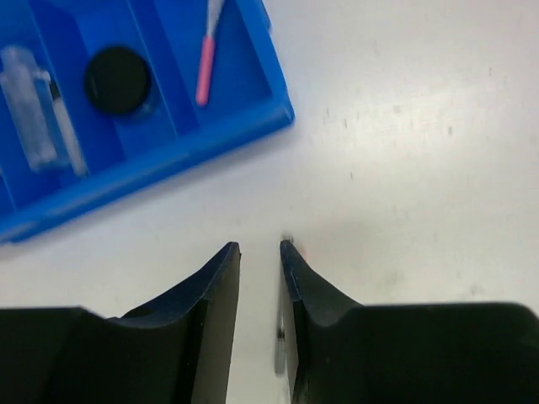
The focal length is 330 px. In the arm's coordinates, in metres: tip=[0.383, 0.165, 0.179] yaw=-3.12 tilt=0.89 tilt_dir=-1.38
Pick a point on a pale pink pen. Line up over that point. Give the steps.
Pale pink pen: pixel (206, 73)
Spot straight below the gripper: (300, 225)
Gap right in the picture ≈ -0.080 m
Gap up in the picture ≈ 0.136 m
Picture right, in the arm's axes = (cos(yaw), sin(yaw)) = (cos(-3.12), sin(-3.12)) = (-1.000, -0.022)
Picture up, in the arm's axes = (-sin(yaw), cos(yaw)) = (0.022, -1.000)
Move = gap right · picture right + gap up · picture up = -0.080 · (-1.000, -0.022) + 0.136 · (0.022, -1.000) = (0.083, -0.134) m
Goal = tip + move = (0.383, 0.165) + (0.083, -0.134) = (0.466, 0.031) m
Distance to move = √(0.083² + (-0.134)²) = 0.158 m
Lined up before moving (within 0.02 m)? 0.158 ≥ 0.02, so no
